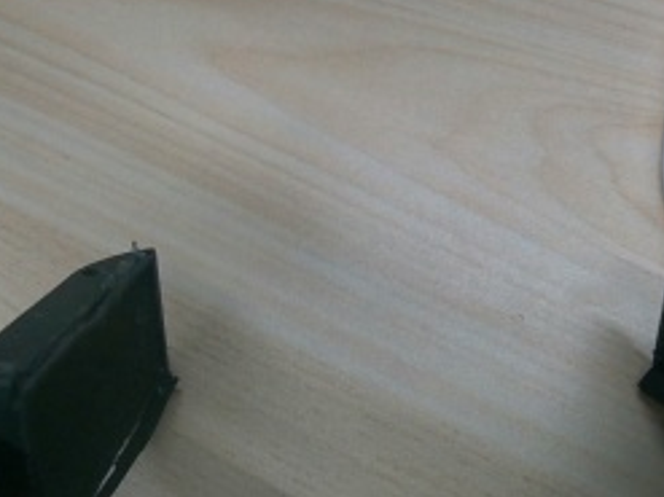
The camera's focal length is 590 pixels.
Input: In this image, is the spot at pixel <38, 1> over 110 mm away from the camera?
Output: yes
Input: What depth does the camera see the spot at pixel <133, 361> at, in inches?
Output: Estimated at 2.9 in.
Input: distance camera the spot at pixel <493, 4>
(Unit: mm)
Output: The depth is 141 mm.
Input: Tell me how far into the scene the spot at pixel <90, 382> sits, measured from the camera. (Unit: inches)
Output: It's roughly 2.5 in from the lens.
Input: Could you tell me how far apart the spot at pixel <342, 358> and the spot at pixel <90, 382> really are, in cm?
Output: About 4.7 cm, straight-line.
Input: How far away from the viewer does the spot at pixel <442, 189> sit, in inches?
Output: 4.6 in or so.
